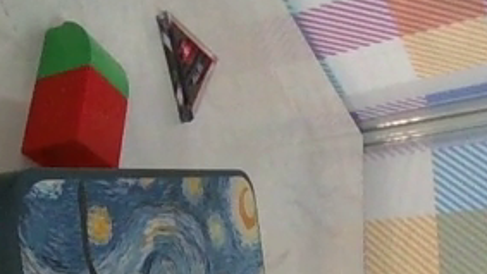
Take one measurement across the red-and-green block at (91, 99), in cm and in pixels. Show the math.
Physical size ≈ 4.3 cm
Opposite edges: (35, 90), (126, 105)
Size in pixels = √((126 - 35)² + (105 - 90)²) = 92 px
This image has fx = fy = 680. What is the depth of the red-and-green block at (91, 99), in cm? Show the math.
Distance from the camera = focal length × physical size / size in pixels = 680 × 4.3 / 92 = 31.8 cm
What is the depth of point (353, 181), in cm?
80.0
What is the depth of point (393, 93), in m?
0.839
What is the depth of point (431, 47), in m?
0.749
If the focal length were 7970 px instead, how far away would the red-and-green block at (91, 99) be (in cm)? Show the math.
Distance from the camera = focal length × physical size / size in pixels = 7970 × 4.3 / 92 = 372.5 cm
